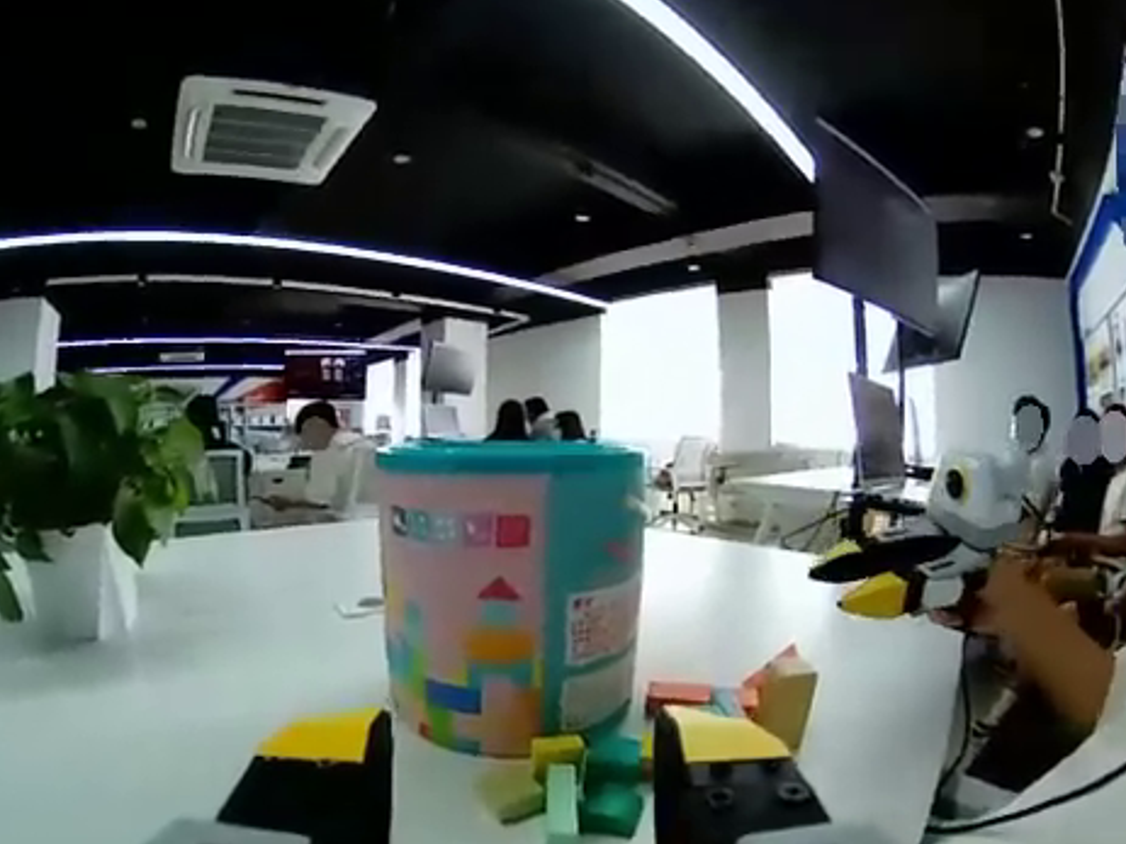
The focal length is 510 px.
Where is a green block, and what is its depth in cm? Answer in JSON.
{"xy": [560, 777], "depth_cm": 24.9}
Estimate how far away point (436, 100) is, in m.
2.301
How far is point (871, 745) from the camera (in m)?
0.270
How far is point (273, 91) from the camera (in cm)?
155.1
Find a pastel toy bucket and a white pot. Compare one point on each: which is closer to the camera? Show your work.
Pastel toy bucket: pixel (511, 543), depth ≈ 29.3 cm
White pot: pixel (83, 587), depth ≈ 40.1 cm
Depths: 29.3 < 40.1
Closer: pastel toy bucket
